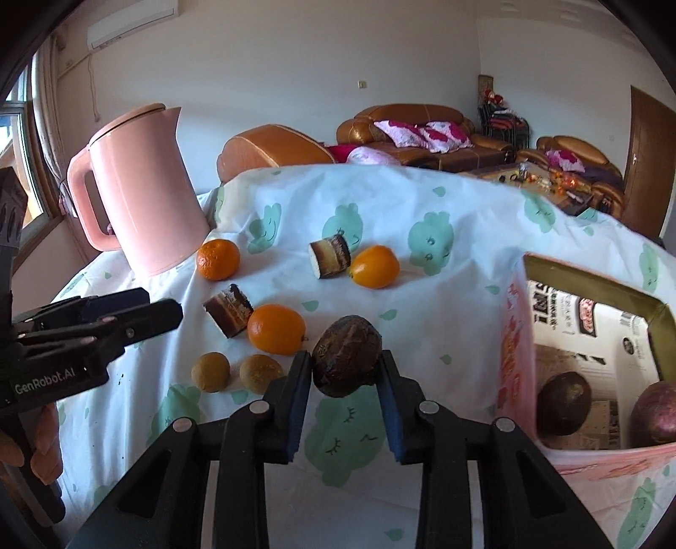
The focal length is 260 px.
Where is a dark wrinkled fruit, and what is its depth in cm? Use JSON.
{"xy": [346, 355], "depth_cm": 9.8}
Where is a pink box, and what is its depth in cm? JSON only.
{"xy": [513, 338], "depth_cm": 13.4}
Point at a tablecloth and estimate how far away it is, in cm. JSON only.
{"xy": [380, 203], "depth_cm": 25.5}
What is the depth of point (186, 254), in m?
0.297
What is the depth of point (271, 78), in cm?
163.4
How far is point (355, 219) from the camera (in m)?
0.262
